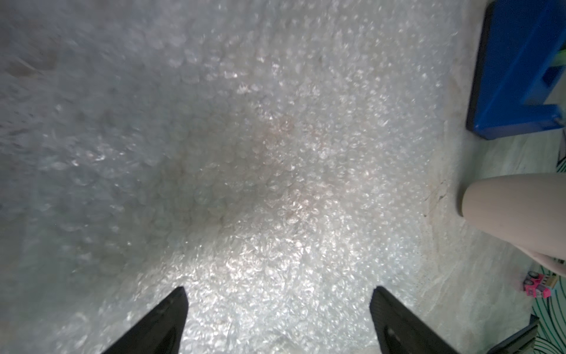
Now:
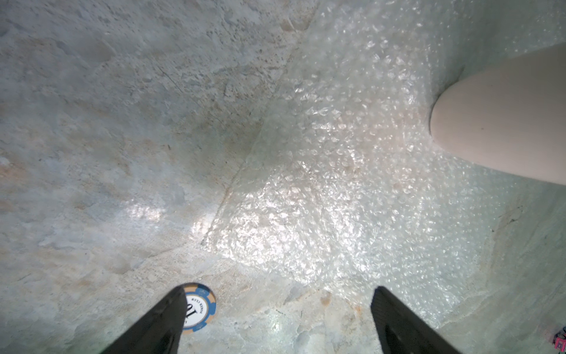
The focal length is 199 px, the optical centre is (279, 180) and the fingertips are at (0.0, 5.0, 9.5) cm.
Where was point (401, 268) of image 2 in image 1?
[333, 301]
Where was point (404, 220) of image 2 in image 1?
[314, 249]
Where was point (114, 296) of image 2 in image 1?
out of view
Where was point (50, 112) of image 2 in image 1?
out of view
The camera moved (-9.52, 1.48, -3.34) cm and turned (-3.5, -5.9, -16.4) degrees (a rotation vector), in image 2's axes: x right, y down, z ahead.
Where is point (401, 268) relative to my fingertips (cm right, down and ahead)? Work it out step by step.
Match in image 1: (333, 301)
Lens distortion: small
Corrected for the turn = (333, 301) rotated by (3.5, 5.9, 16.4) degrees = (318, 301)
Disparity in x = 318 - 401 = -83 px
Pixels from centre = 318 - 279 = 39 px
Depth = (focal length * move right - pixels from centre * move ahead) / disparity = (199 * (-9.52) - 39 * (-3.34)) / (-83) = (-1894.48 - (-130.26)) / (-83) = -1764.22 / (-83) = 21.3 cm
Right of the camera ~ 13.3 cm
Down from the camera ~ 8.8 cm
From the fingertips = (right, down, depth) - fingertips = (13.3, 8.8, 21.3) - (0.0, 5.0, 9.5) = (13.3, 3.8, 11.8) cm
Would the fingertips close on that exact spot? no
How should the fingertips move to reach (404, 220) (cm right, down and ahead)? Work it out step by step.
Match in image 1: (314, 249)
Lens distortion: small
Corrected for the turn = (314, 249) rotated by (3.5, 5.9, 16.4) degrees = (315, 247)
Disparity in x = 315 - 404 = -89 px
Pixels from centre = 315 - 279 = 36 px
Depth = (focal length * move right - pixels from centre * move ahead) / disparity = (199 * (-9.52) - 36 * (-3.34)) / (-89) = (-1894.48 - (-120.24)) / (-89) = -1774.24 / (-89) = 19.9 cm
Right of the camera ~ 12.6 cm
Down from the camera ~ 3.8 cm
From the fingertips = (right, down, depth) - fingertips = (12.6, 3.8, 19.9) - (0.0, 5.0, 9.5) = (12.6, -1.2, 10.4) cm
Would the fingertips close on that exact spot? no
